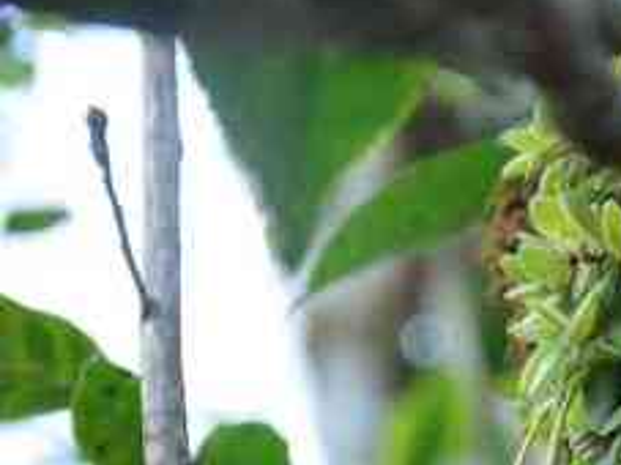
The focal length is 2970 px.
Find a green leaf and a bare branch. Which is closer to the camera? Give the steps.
Green leaf: pixel (305, 124), depth ≈ 81.9 cm
Bare branch: pixel (113, 201), depth ≈ 93.4 cm
Compare the depths: 81.9 < 93.4
Closer: green leaf
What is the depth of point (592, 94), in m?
0.666
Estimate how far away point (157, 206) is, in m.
0.966
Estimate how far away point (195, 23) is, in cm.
65.9
